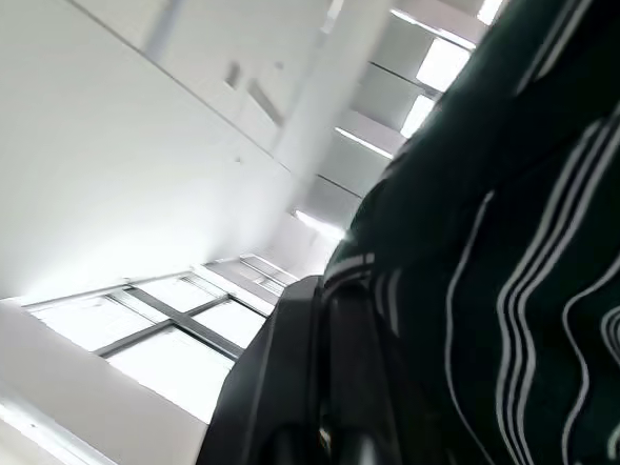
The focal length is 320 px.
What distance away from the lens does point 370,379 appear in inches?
2.26

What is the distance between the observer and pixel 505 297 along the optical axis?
0.355 feet

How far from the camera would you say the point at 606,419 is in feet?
0.37

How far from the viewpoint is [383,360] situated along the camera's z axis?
0.197ft

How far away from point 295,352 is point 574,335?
0.354 ft

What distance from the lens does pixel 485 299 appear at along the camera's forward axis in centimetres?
11.0

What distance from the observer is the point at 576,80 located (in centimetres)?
10.5

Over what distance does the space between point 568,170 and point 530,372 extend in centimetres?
7.3

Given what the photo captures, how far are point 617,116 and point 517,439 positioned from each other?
12.1 cm

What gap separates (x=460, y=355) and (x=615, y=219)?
0.242ft

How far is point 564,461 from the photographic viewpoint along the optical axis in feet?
0.39

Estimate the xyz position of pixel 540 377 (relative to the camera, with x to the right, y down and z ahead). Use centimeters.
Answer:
(8.4, 5.3, 11.1)

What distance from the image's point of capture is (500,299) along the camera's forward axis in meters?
0.11

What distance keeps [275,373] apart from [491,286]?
0.284 feet

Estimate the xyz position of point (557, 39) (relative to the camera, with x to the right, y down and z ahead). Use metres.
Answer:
(0.079, -0.062, 0.103)

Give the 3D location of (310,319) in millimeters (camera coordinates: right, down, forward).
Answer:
(0, 19, 69)

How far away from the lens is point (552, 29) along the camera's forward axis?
4.06 inches
